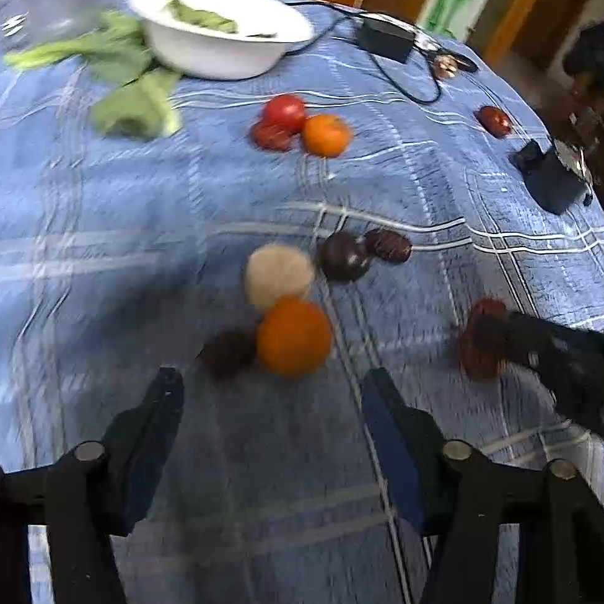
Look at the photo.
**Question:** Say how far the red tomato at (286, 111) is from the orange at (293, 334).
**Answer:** Just about 16.2 cm.

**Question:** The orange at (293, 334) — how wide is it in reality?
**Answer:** Probably around 3.1 cm.

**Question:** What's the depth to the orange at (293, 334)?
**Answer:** Roughly 15.5 cm.

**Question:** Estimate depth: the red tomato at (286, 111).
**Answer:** It's roughly 24.2 cm from the lens.

